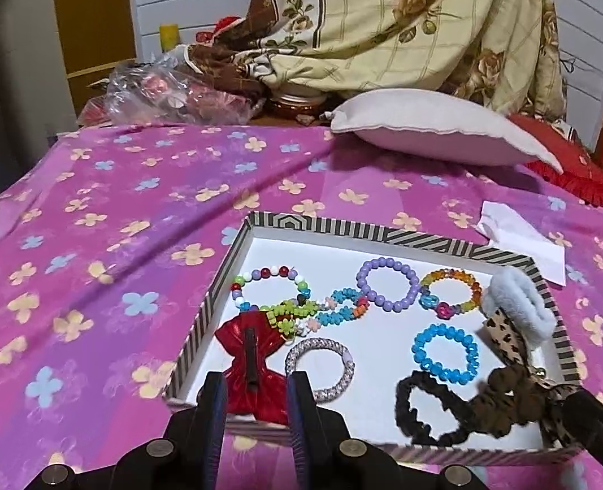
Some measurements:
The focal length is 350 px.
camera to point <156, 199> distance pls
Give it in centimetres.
46.5 centimetres.
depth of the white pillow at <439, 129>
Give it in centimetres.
Its depth is about 48.6 centimetres.
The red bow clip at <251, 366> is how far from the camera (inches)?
Somewhere near 9.3 inches.
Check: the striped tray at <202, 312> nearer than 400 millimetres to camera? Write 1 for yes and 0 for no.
1
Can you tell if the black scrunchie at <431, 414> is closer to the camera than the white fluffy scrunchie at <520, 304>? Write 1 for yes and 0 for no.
1
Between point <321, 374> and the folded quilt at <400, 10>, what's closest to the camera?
Closer: point <321, 374>
